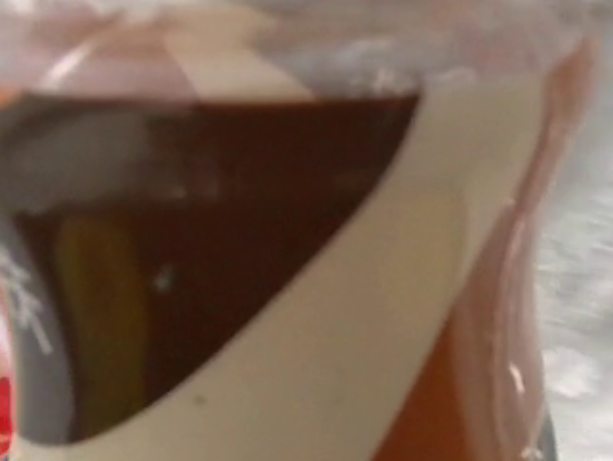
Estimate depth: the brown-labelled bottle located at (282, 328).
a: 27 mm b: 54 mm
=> b
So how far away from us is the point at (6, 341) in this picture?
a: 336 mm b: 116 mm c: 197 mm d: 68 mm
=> c
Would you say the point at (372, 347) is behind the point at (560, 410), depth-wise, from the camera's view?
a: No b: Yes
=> a
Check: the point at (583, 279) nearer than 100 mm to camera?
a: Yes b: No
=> b
